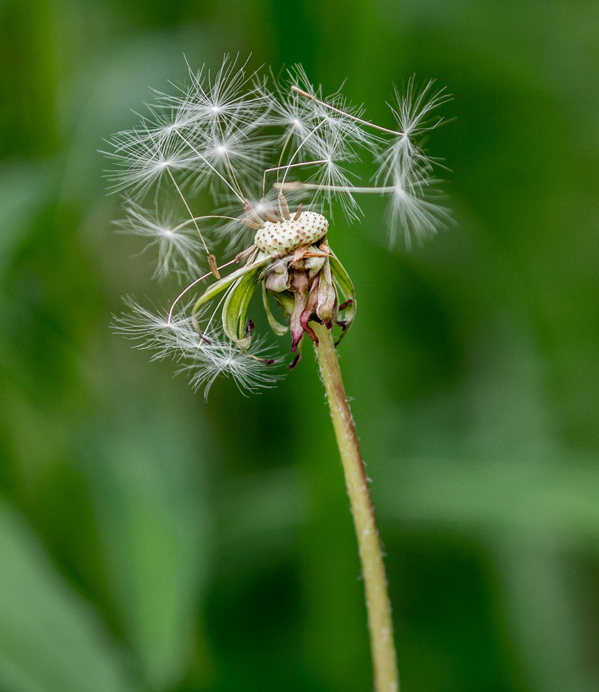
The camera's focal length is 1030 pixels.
> Find the depth of the bumpy white receptacle at (x=291, y=233). Answer in a sentence.
The picture puts the bumpy white receptacle at (x=291, y=233) at a depth of 124 mm.
